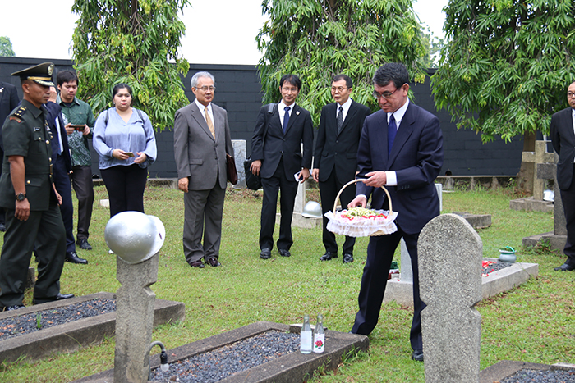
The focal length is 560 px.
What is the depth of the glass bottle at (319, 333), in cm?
341.8
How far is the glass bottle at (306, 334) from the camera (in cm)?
342.0
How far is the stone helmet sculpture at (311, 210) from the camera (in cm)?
961.7
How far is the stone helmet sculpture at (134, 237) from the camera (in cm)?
285.2
